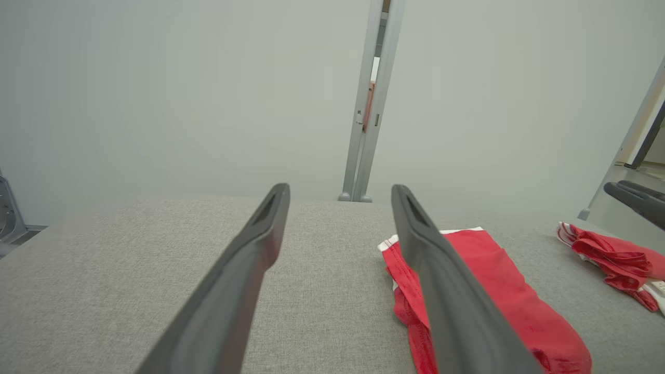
Query: Pick the farther one: the garment located at (x=499, y=285) or point (x=387, y=151).
A. point (x=387, y=151)
B. the garment located at (x=499, y=285)
Result: A. point (x=387, y=151)
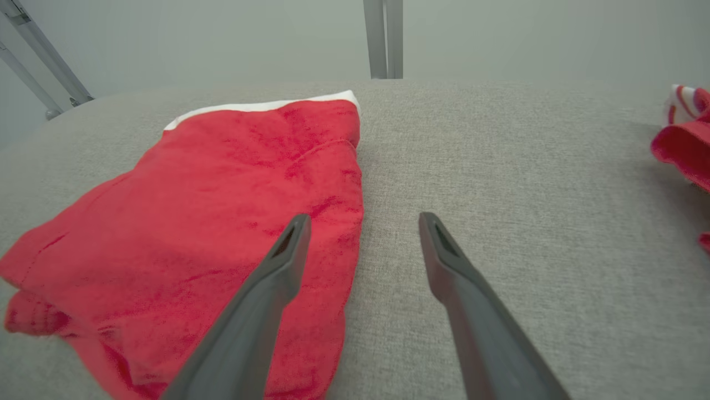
Query: Pick the farther one: the garment located at (x=211, y=221) or point (x=366, y=20).
A. the garment located at (x=211, y=221)
B. point (x=366, y=20)
Result: B. point (x=366, y=20)
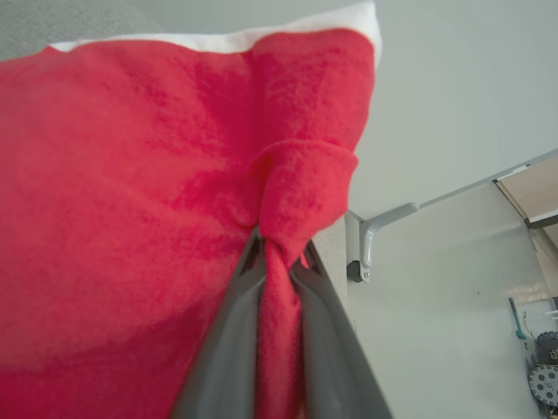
Query: Pick the farther one: point (x=552, y=63) or point (x=512, y=375).
A. point (x=552, y=63)
B. point (x=512, y=375)
Result: B. point (x=512, y=375)
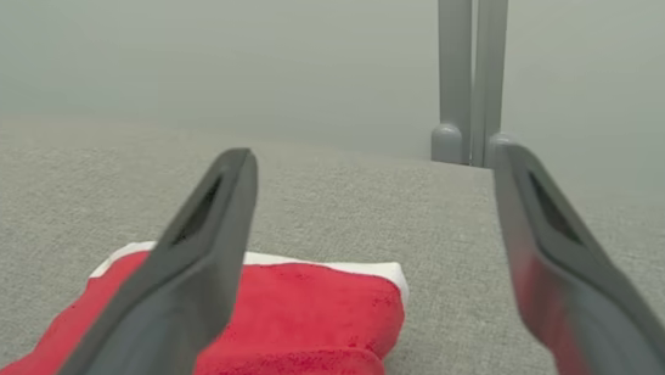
Query: Pick the farther one: point (x=530, y=26) or point (x=319, y=70).
A. point (x=319, y=70)
B. point (x=530, y=26)
Result: A. point (x=319, y=70)
